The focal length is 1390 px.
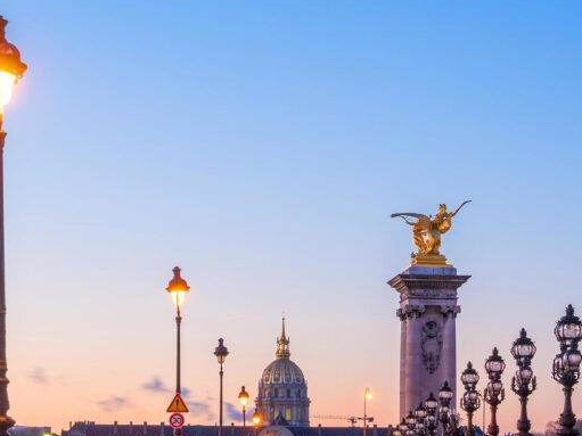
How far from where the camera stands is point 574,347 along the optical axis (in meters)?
30.5

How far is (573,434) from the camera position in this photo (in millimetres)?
29381

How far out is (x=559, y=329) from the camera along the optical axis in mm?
30293

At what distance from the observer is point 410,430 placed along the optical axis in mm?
78547

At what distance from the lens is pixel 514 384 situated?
3502 cm

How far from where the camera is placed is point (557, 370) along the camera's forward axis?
1208 inches

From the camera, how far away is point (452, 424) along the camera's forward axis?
55160 mm
